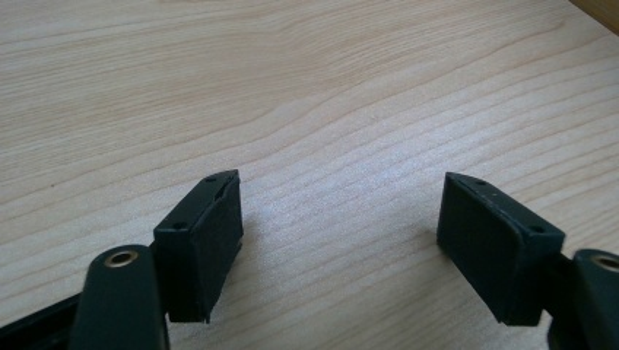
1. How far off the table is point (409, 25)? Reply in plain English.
Its height is 0.0 cm.
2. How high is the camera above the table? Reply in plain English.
The camera is at 10.4 cm.
